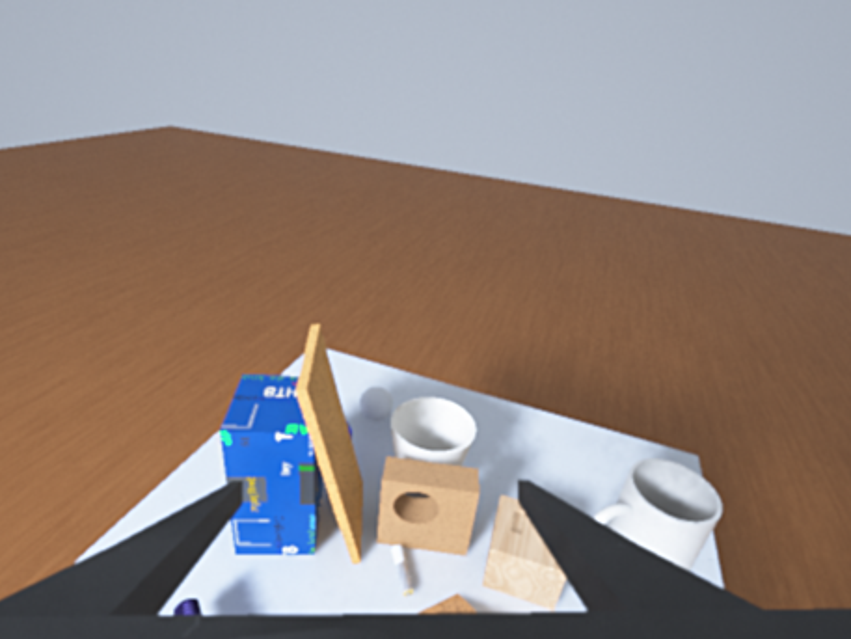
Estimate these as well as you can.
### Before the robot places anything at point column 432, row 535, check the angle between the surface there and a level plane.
about 90 deg

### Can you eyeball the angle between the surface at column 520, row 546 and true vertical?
about 89 deg

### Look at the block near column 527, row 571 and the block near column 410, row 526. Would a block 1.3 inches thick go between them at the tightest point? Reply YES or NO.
NO

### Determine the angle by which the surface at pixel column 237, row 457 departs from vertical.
about 0 deg

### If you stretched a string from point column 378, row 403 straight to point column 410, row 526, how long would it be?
about 6.9 inches

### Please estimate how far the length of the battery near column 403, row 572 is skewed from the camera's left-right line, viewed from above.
about 75 deg

